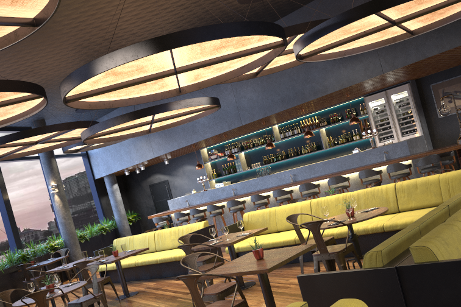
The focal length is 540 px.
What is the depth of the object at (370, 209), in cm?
697.6
